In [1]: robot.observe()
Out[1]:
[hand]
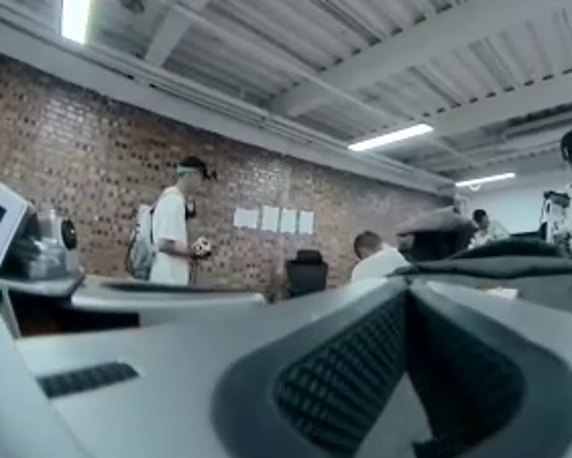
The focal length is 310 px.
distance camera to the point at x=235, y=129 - 3.75 meters.
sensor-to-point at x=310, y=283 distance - 3.70 meters.
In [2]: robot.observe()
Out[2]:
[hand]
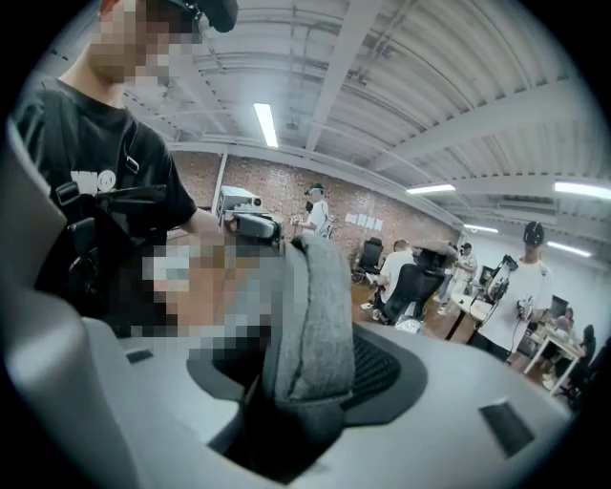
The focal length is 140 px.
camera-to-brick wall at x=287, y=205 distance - 3.44 meters.
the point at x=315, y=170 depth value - 3.29 meters.
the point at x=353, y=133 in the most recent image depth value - 2.24 meters.
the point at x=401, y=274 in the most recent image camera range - 1.21 meters.
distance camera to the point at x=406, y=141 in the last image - 1.87 meters.
